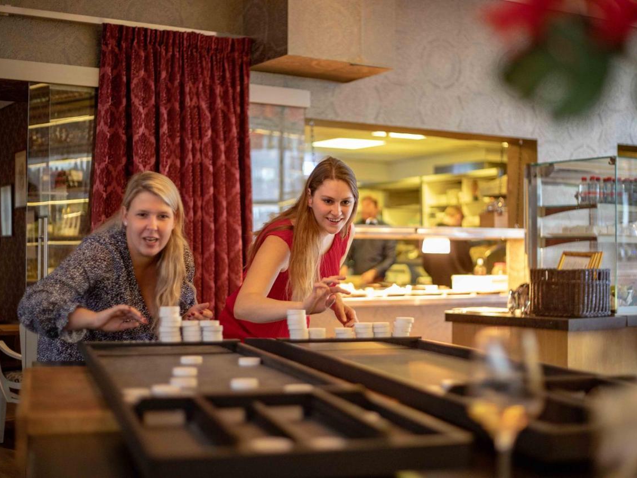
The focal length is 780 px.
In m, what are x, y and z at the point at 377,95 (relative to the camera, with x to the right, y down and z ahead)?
(0.44, -1.08, 5.89)

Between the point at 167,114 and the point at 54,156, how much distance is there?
754 mm

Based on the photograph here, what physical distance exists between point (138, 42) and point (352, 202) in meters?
2.39

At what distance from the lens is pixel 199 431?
1.31 m

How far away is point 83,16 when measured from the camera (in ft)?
15.9

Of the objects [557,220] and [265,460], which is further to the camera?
[557,220]

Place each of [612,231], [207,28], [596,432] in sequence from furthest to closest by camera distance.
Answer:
[207,28] > [612,231] > [596,432]

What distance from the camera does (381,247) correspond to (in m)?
7.58

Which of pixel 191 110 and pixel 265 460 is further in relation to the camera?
pixel 191 110

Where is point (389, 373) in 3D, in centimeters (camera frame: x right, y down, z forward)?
(16, 31, 181)

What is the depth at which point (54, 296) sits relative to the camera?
2555mm

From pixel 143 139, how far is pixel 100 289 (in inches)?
91.6

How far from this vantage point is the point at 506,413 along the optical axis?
3.55ft

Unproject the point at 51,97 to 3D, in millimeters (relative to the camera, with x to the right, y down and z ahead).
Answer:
(-1628, -860, 4784)

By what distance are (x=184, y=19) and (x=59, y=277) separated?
3.13 metres

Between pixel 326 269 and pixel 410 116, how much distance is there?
9.68ft

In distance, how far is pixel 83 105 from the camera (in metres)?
4.90

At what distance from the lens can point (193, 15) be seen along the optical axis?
17.5 feet

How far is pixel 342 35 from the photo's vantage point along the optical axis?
5139 millimetres

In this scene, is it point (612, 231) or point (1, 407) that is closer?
point (612, 231)

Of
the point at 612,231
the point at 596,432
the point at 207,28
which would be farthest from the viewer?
the point at 207,28

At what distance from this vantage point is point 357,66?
17.3 ft

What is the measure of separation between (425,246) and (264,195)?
4.55 ft
